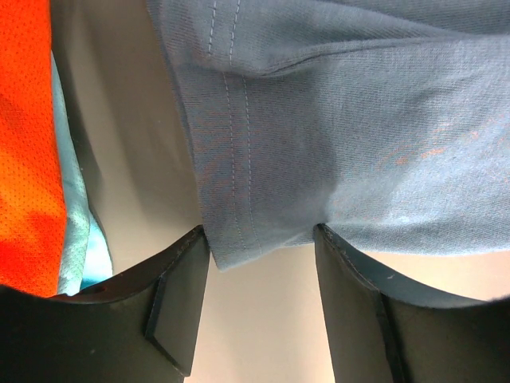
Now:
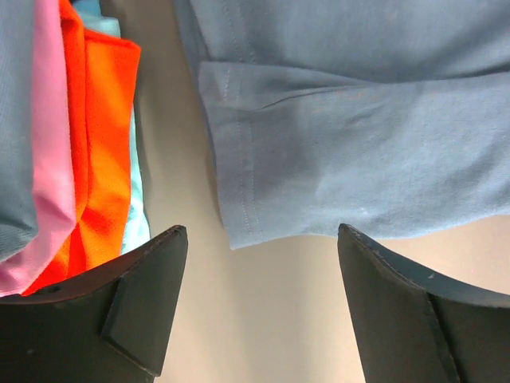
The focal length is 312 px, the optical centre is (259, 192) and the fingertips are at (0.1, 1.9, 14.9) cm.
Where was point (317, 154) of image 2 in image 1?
[354, 149]
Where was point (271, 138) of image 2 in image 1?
[282, 121]
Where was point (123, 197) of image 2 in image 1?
[53, 216]
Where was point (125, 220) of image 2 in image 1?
[60, 250]
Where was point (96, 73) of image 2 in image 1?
out of view
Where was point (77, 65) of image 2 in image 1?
out of view
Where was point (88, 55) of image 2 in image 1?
out of view
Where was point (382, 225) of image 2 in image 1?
[426, 237]
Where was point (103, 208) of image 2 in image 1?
[17, 238]
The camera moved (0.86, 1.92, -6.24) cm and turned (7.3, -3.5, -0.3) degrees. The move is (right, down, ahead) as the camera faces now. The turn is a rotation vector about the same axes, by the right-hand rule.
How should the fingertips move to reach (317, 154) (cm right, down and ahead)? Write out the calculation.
Same point in image 1: (354, 149)
Lens distortion: small
With the camera's turn undone = (354, 149) rotated by (-7.3, 3.5, 0.3) degrees = (374, 189)
Disparity in x = 374 − 317 = 57 px
Pixels from centre = 374 − 259 = 115 px
Depth = (focal length × move right − pixels from centre × move ahead) ÷ disparity = (312 × 0.86 − 115 × (-6.24)) ÷ 57 = (268.32 − (-717.6)) ÷ 57 = 985.92 ÷ 57 = 17.3 cm
Right of the camera = (x − centre x) × depth ÷ focal length = (317 − 259) × 17.3 ÷ 312 = 3.2 cm
Down from the camera = (y − centre y) × depth ÷ focal length = (154 − 192) × 17.3 ÷ 312 = -2.1 cm
Offset = (right, down, depth) − fingertips = (3.2, -2.1, 17.3) − (0.1, 1.9, 14.9) = (3.1, -4.0, 2.4) cm
Between the fingers? no
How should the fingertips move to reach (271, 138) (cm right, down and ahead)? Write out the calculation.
Same point in image 1: (282, 121)
Lens distortion: small
With the camera's turn undone = (282, 121) rotated by (-7.3, 3.5, 0.3) degrees = (301, 162)
Disparity in x = 301 − 271 = 30 px
Pixels from centre = 301 − 259 = 42 px
Depth = (focal length × move right − pixels from centre × move ahead) ÷ disparity = (312 × 0.86 − 42 × (-6.24)) ÷ 30 = (268.32 − (-262.08)) ÷ 30 = 530.4 ÷ 30 = 17.7 cm
Right of the camera = (x − centre x) × depth ÷ focal length = (271 − 259) × 17.7 ÷ 312 = 0.7 cm
Down from the camera = (y − centre y) × depth ÷ focal length = (138 − 192) × 17.7 ÷ 312 = -3.1 cm
Offset = (right, down, depth) − fingertips = (0.7, -3.1, 17.7) − (0.1, 1.9, 14.9) = (0.6, -5.0, 2.8) cm
Between the fingers? no
